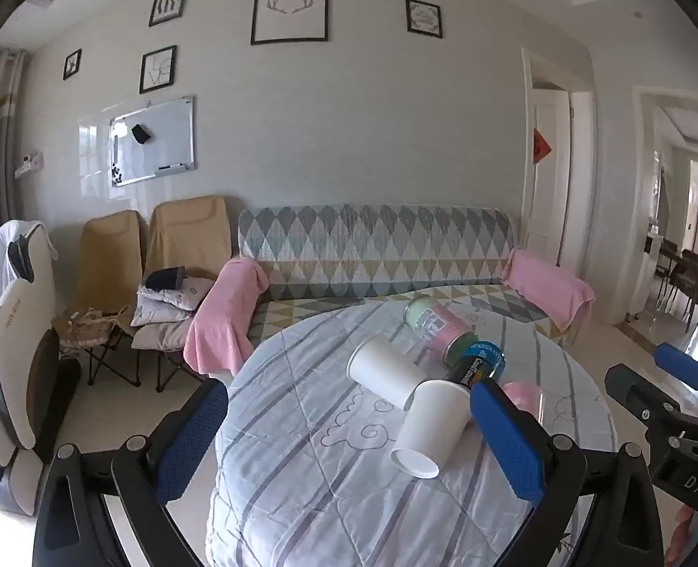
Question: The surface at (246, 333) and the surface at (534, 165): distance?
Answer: 2.80m.

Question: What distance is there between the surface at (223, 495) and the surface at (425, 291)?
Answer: 1.39m.

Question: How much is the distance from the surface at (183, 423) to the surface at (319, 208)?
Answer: 1.48m.

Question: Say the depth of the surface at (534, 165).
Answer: 2.24m.

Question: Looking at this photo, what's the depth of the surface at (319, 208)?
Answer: 1.48m.

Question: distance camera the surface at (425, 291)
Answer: 1.49m.

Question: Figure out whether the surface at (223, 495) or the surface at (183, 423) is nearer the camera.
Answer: The surface at (183, 423).

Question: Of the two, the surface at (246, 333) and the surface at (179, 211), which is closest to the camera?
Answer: The surface at (246, 333).

